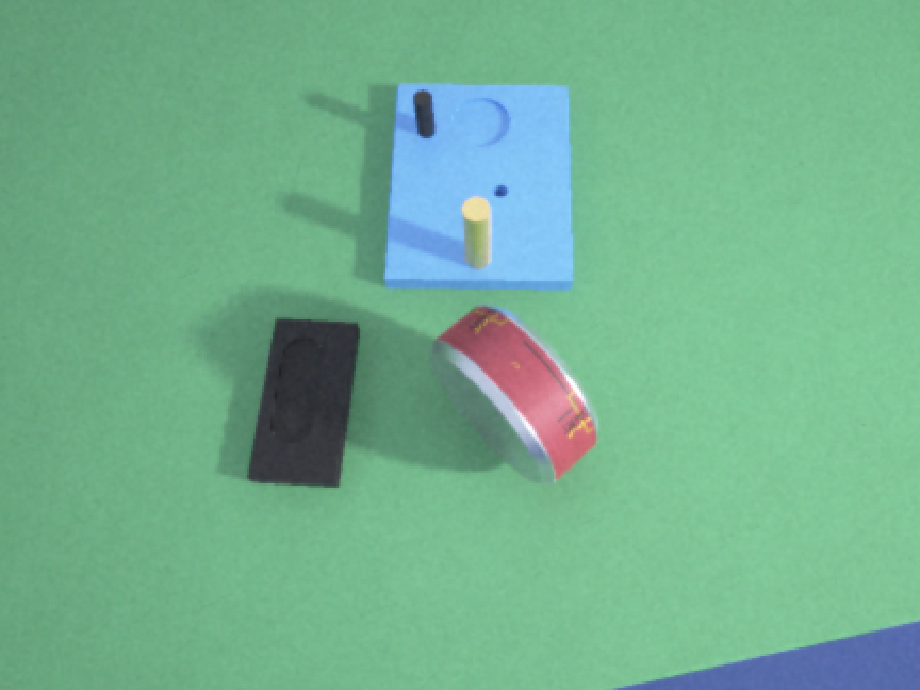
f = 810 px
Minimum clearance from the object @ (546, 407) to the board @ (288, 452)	4.8 centimeters
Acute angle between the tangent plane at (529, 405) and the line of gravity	66 deg
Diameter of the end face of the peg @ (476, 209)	1.4 centimeters
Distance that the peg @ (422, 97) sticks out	2.9 centimeters
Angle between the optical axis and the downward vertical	22 deg
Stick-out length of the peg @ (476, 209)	5.0 centimeters
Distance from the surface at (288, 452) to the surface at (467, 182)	17.8 centimeters
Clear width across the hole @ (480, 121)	3.4 centimeters
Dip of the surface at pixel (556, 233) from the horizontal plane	0 deg
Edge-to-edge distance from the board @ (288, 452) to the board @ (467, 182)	2.8 centimeters
